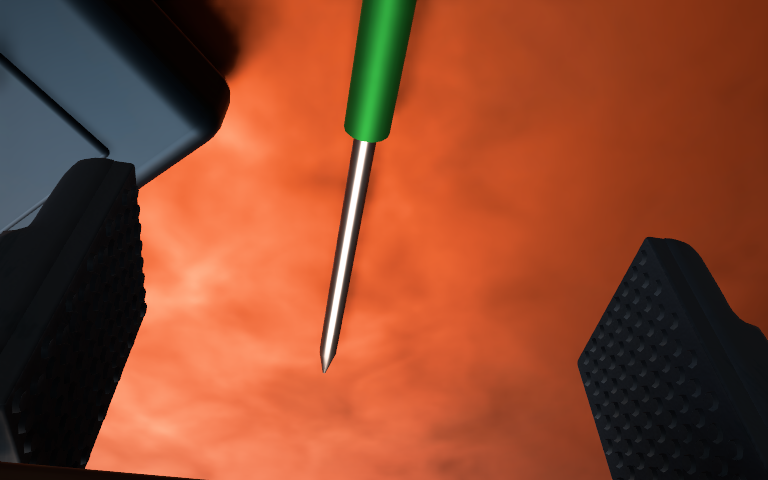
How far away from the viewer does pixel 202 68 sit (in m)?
0.249

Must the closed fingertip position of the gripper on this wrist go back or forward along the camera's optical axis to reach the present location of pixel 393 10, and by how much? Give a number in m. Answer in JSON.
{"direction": "forward", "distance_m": 0.104}

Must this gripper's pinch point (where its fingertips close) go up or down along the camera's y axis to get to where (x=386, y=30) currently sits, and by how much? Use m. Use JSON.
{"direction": "up", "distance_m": 0.085}

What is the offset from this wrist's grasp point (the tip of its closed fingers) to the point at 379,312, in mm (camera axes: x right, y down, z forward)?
(-3, 34, 233)

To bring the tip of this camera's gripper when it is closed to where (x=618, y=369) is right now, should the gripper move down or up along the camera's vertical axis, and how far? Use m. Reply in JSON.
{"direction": "down", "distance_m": 0.018}

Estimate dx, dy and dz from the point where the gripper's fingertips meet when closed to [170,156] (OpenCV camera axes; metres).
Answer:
(-0.081, -0.039, 0.116)

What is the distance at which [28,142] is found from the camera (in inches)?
9.40

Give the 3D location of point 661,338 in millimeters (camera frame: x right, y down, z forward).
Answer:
(49, 17, 114)

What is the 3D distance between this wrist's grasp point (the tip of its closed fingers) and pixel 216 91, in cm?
15.0

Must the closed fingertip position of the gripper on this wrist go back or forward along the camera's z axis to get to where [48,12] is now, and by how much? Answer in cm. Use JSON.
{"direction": "forward", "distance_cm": 8.0}

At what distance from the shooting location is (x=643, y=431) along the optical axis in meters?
0.117

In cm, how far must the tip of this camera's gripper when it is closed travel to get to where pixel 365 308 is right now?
23.3

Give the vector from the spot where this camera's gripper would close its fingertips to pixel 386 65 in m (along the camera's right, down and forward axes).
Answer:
(0.001, -0.074, 0.119)

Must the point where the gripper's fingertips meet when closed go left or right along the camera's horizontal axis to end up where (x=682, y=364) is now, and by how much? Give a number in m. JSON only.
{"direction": "right", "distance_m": 0.049}

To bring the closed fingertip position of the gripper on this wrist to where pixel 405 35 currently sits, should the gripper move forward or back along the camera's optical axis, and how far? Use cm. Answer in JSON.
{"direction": "forward", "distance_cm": 11.5}

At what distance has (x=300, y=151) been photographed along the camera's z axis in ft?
0.976

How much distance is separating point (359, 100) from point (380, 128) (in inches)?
0.60

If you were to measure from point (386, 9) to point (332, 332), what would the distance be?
185 mm

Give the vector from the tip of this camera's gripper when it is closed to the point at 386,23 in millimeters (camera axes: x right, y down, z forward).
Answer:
(1, -87, 108)

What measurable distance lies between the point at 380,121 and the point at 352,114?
1.2cm
